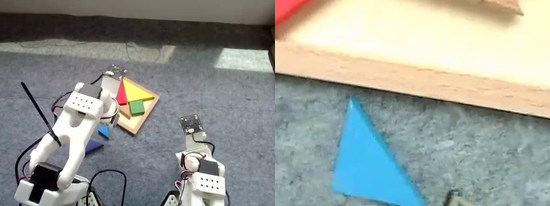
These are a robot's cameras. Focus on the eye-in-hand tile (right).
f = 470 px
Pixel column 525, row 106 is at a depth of 0.157 m.
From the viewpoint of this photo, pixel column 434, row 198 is 0.174 m away.
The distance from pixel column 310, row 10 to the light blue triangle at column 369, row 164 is 0.054 m.
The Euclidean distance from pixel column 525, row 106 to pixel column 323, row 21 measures 0.070 m.
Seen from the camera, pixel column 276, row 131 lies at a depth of 0.165 m.
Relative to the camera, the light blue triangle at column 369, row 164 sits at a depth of 0.161 m.
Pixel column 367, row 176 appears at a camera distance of 0.162 m.
